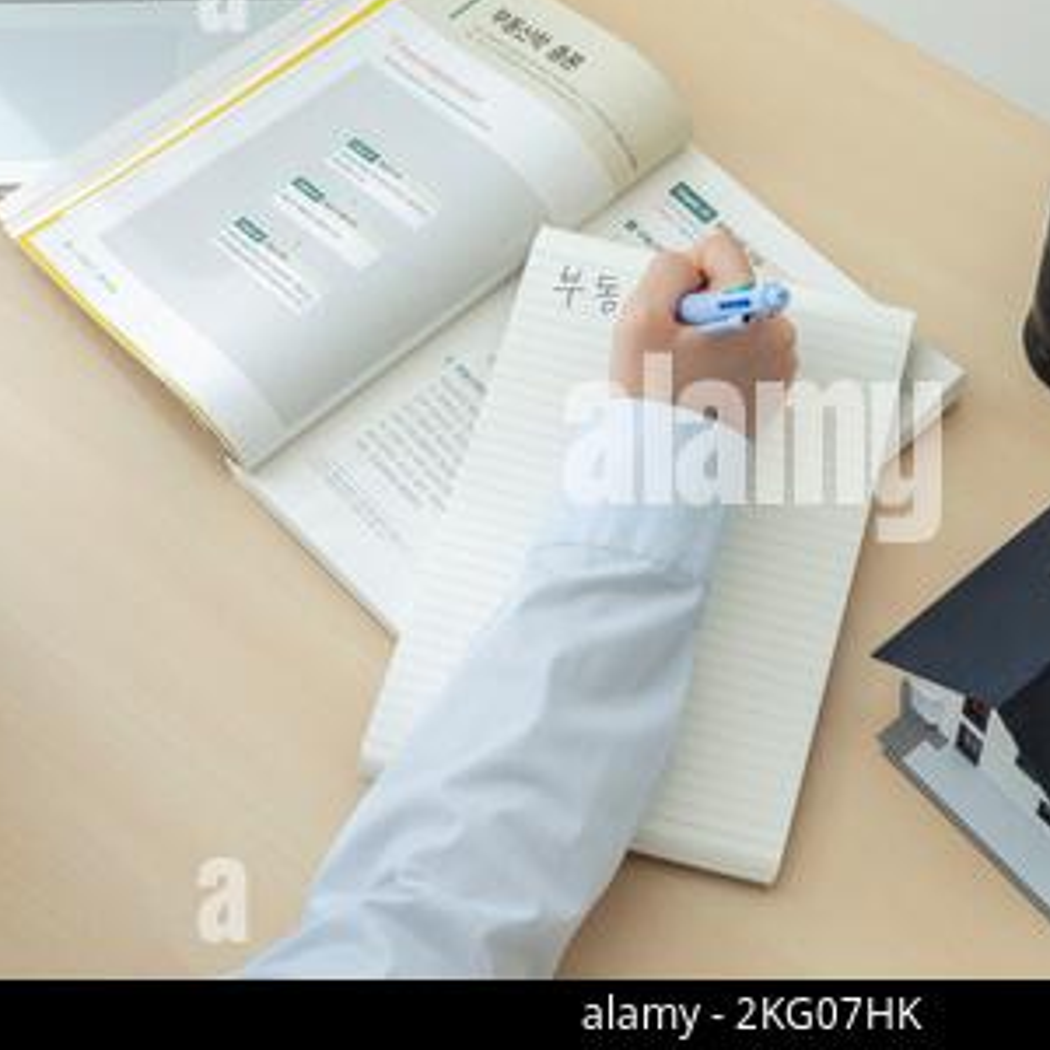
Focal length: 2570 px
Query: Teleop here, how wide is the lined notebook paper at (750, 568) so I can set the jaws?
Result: 22.6 cm
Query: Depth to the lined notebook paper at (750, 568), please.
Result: 119.5 cm
